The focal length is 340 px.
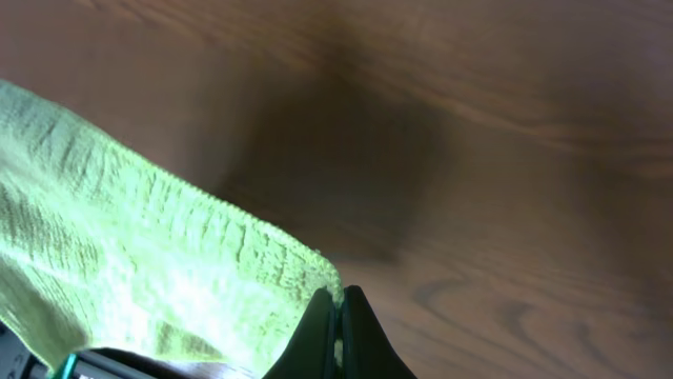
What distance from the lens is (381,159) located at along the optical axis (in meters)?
0.399

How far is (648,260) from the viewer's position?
1.205ft

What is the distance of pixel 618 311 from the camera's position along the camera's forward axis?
0.362 m

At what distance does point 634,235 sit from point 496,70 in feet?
0.784

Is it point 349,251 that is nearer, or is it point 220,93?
point 349,251

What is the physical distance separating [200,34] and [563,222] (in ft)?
1.611

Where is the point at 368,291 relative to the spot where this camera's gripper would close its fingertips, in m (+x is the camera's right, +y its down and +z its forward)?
(0.039, 0.080, 0.285)

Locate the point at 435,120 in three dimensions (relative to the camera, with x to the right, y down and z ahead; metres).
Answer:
(0.121, -0.079, 0.402)

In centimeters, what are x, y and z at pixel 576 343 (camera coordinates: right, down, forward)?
(26.0, 16.6, 36.0)

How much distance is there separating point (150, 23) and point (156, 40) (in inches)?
1.01

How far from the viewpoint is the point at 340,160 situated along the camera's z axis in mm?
402

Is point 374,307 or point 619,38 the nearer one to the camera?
point 374,307

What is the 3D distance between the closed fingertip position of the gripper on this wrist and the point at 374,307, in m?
0.302

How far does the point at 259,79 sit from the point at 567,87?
369 millimetres

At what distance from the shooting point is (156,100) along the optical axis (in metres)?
0.424

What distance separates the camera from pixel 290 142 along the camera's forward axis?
40.8 centimetres

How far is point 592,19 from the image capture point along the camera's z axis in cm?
41.0

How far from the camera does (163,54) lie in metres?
0.433

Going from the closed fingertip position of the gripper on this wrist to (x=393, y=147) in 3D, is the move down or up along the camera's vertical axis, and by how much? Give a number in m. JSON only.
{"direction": "up", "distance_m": 0.082}

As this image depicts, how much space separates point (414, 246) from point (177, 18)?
0.414 m

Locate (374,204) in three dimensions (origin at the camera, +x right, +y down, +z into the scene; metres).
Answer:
(0.048, 0.019, 0.392)

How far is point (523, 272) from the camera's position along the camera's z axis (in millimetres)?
373

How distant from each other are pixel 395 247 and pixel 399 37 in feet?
0.839

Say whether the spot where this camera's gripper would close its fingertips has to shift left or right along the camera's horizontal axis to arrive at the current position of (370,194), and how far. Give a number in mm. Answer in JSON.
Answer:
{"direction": "right", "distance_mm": 43}

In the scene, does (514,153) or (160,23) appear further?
(160,23)
